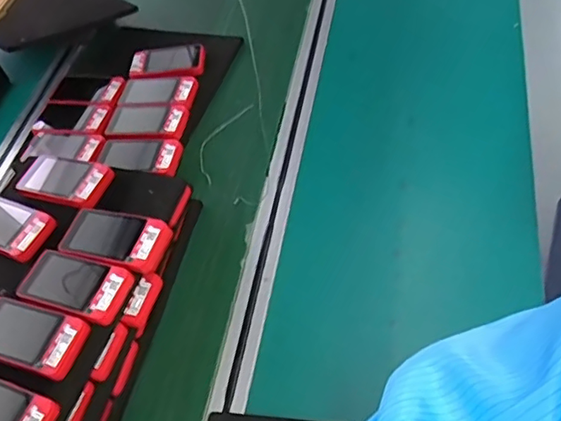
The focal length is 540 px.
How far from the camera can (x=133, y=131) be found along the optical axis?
2.581ft

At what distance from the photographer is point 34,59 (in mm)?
913

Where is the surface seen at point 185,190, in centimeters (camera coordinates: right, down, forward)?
(-11.7, -2.5, 67.6)

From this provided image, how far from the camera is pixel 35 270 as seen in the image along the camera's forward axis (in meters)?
0.604

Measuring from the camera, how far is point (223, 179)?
740 mm

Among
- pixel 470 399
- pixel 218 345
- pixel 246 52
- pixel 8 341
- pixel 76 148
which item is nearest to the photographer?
pixel 470 399

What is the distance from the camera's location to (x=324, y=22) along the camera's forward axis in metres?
0.882

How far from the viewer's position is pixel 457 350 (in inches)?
12.20

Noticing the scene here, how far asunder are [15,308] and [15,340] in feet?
0.122

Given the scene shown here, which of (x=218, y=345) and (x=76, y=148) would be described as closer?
(x=218, y=345)

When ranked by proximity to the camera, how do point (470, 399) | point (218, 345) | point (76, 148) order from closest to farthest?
point (470, 399)
point (218, 345)
point (76, 148)

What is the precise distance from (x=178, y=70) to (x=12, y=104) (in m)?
0.293

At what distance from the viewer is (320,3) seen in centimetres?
92.4

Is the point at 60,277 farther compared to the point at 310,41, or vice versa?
the point at 310,41

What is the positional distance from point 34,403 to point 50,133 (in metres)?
0.445

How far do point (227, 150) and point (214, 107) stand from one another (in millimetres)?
96

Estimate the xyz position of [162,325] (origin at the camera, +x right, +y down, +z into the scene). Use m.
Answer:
(-0.135, 0.132, 0.625)

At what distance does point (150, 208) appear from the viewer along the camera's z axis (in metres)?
0.649

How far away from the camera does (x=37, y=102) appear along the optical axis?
34.77 inches

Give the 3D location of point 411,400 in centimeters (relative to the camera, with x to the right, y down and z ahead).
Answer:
(7.2, 10.5, 30.0)

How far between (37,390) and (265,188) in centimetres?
35.3

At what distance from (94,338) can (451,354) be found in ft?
1.252

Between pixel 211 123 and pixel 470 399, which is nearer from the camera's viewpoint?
pixel 470 399
